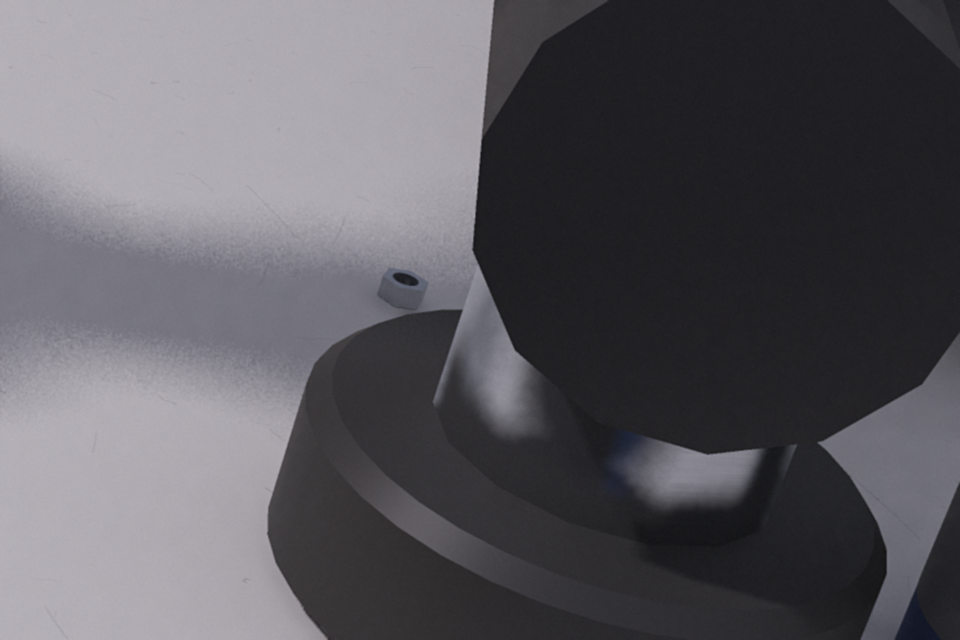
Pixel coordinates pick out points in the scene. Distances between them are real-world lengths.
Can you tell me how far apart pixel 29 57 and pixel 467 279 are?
12.8 centimetres

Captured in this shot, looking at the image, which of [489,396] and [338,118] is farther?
[338,118]

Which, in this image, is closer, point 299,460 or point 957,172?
point 957,172

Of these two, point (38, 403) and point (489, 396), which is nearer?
point (489, 396)

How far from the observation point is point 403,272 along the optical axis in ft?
2.205

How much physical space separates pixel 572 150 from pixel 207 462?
132 millimetres

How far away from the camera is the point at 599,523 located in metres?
0.522

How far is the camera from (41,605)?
515mm

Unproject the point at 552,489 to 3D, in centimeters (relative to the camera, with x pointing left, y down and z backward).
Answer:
(-1.3, 3.0, -52.2)

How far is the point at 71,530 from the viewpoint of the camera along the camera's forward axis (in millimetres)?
540

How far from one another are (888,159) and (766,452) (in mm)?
71

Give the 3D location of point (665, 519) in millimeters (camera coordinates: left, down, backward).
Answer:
(-33, 35, -523)

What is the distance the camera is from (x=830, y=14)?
1.534ft

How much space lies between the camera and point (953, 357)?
2.418ft

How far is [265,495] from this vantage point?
22.54 inches

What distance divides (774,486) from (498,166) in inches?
3.68

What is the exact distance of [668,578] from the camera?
515 mm
